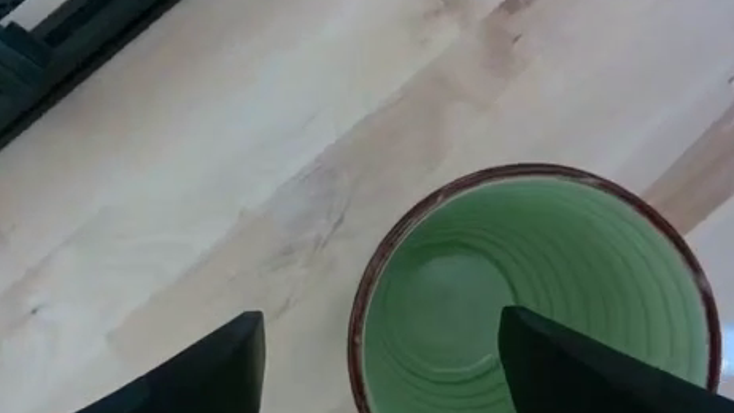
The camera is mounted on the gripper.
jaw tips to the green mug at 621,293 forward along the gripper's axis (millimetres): 33
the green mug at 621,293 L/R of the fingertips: right
